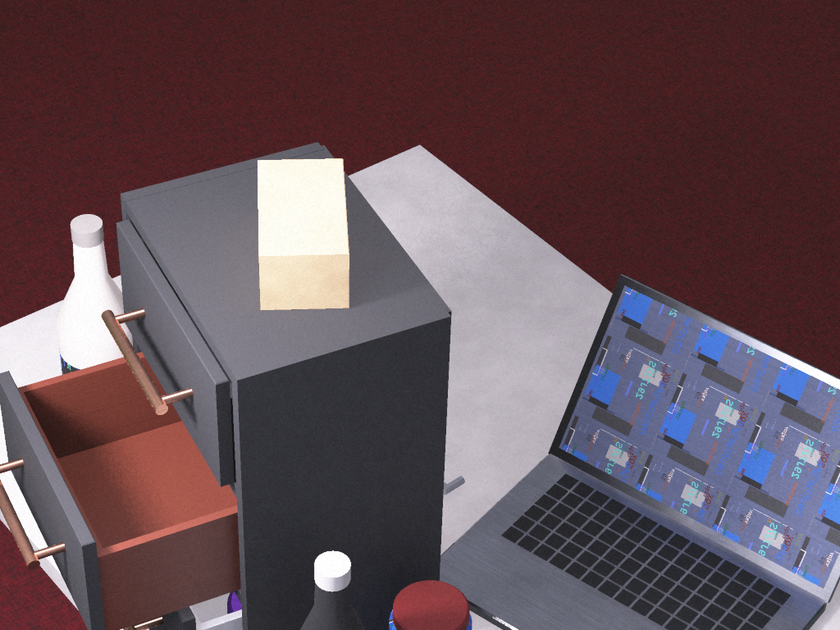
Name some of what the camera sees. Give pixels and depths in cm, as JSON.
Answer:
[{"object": "laptop", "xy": [669, 488], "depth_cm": 210.3}]

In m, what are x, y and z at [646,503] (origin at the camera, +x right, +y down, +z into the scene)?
(0.227, 0.189, 2.116)

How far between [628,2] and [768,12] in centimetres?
27.4

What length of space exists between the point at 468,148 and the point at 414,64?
0.283 m

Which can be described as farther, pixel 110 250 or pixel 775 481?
pixel 110 250

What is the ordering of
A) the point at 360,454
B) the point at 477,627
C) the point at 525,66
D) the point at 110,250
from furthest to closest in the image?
the point at 525,66
the point at 110,250
the point at 477,627
the point at 360,454

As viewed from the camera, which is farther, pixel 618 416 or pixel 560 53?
pixel 560 53

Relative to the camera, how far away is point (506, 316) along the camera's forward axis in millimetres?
2353

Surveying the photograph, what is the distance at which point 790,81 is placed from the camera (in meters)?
3.965

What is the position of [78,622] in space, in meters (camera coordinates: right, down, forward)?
(-0.470, 0.423, 2.903)

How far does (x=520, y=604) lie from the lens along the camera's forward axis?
201.1 centimetres

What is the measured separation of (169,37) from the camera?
4.028 m

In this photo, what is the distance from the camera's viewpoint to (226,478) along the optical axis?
174.6cm

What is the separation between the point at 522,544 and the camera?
2069 mm

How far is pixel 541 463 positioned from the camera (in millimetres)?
2157

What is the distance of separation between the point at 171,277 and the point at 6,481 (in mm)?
476

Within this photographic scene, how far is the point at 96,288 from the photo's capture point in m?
2.004

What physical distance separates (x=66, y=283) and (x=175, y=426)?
151.6 centimetres
